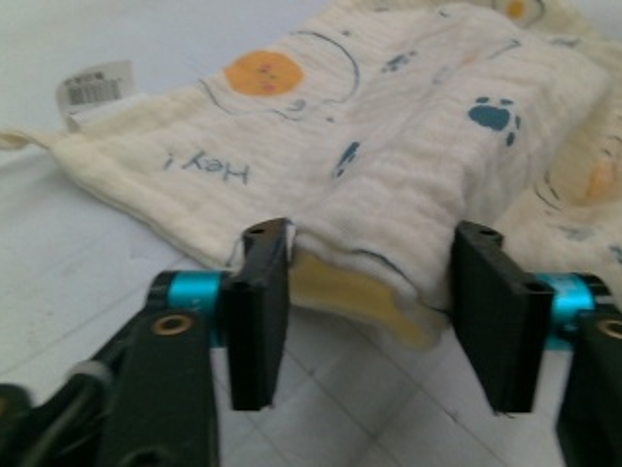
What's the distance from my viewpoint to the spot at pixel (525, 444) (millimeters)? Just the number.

108

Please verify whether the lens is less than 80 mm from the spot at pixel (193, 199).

Nope

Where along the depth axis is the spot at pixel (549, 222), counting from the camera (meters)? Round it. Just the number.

0.14

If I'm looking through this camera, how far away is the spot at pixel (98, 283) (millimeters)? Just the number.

131

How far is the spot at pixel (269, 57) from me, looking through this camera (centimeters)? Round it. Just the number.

21

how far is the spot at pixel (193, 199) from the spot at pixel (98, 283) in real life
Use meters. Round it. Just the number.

0.04

